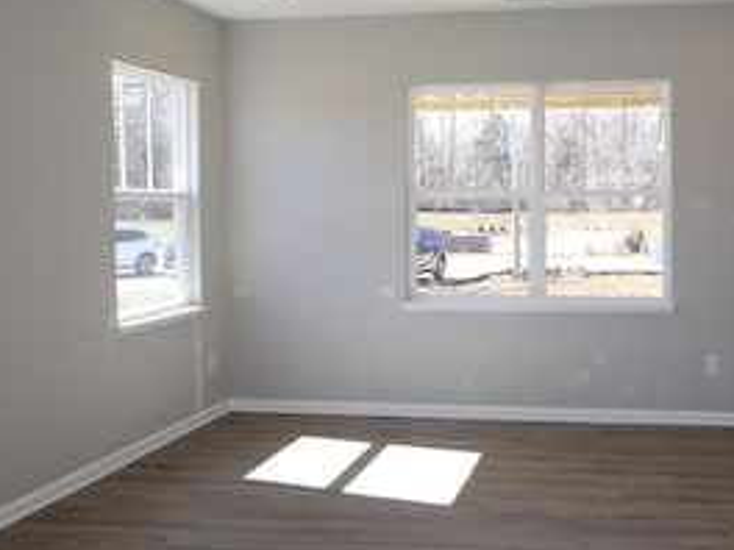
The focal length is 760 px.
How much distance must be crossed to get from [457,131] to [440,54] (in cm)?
51

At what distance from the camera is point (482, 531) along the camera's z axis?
322cm

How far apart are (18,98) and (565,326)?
309 centimetres

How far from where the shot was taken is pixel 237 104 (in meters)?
5.20

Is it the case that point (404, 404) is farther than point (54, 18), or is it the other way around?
point (404, 404)

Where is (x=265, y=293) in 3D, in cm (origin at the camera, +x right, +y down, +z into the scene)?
(-60, 10, 527)

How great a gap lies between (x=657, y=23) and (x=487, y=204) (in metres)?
1.56

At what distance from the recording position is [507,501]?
352 centimetres

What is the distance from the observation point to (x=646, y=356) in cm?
447

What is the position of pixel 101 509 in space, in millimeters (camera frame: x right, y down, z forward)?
(-1125, 1043, 3872)

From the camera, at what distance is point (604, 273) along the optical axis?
4658mm

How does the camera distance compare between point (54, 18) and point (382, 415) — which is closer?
point (54, 18)

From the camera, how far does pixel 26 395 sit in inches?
151

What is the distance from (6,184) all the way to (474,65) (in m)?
2.56

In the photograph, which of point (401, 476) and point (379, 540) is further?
point (401, 476)

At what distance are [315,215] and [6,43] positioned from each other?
1.99 metres

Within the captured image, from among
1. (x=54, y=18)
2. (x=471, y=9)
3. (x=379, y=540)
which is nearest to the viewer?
(x=379, y=540)

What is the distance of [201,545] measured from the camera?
3383 millimetres

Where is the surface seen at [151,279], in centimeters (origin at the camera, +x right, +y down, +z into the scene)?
(-118, 1, 484)

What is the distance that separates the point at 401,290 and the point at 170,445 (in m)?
1.58

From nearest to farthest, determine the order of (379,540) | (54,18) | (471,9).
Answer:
(379,540) < (54,18) < (471,9)

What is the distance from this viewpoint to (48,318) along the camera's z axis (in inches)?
155

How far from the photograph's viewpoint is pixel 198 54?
16.2 feet
